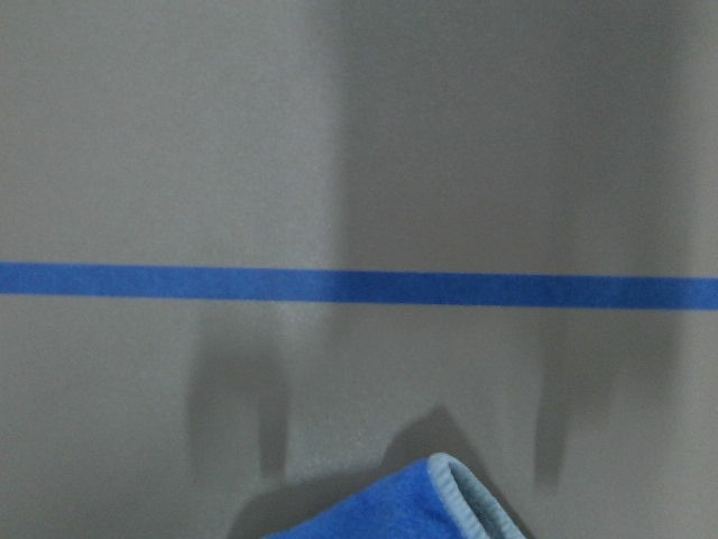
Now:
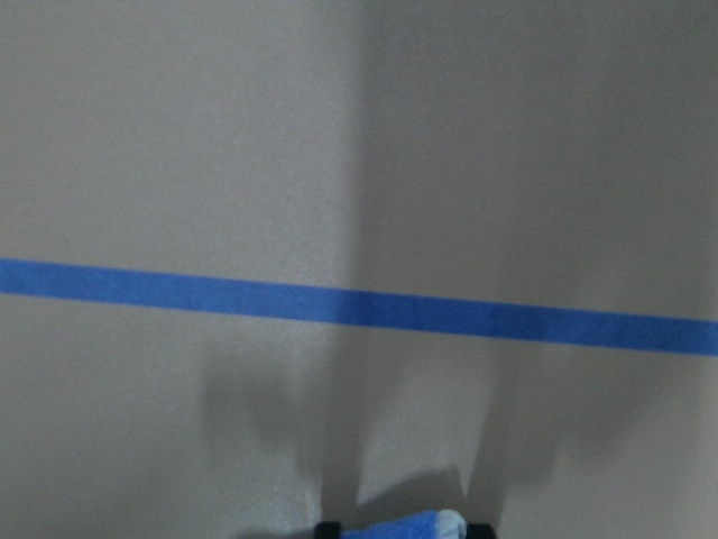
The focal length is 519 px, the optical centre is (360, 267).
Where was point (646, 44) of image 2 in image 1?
[627, 32]
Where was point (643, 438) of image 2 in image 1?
[651, 391]
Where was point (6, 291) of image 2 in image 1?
[59, 293]
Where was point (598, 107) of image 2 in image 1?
[588, 91]
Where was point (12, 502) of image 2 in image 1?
[72, 490]
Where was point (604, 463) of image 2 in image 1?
[617, 417]
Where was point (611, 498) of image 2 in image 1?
[627, 449]
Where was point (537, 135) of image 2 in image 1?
[535, 119]
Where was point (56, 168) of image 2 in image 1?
[101, 178]
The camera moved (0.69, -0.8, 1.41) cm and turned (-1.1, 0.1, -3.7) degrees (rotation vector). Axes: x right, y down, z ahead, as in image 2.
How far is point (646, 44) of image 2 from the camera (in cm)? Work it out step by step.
Same point in image 1: (627, 32)
Lens distortion: small
Corrected for the turn = (627, 32) rotated by (1.1, -0.1, 3.7) degrees = (643, 38)
Disparity in y = 38 - 44 = -6 px, too small to triangulate
Depth ≈ 13.7 cm
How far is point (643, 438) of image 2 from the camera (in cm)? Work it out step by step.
Same point in image 1: (651, 391)
Lens distortion: small
Corrected for the turn = (651, 391) rotated by (1.1, -0.1, 3.7) degrees = (640, 399)
Disparity in y = 399 - 438 = -39 px
Pixels from centre = 399 - 267 = 132 px
Depth = (focal length * move down - pixels from centre * move ahead) / disparity = (519 * (-0.8) - 132 * 1.41) / (-39) = (-415.2 - 186.12) / (-39) = -601.32 / (-39) = 15.4 cm
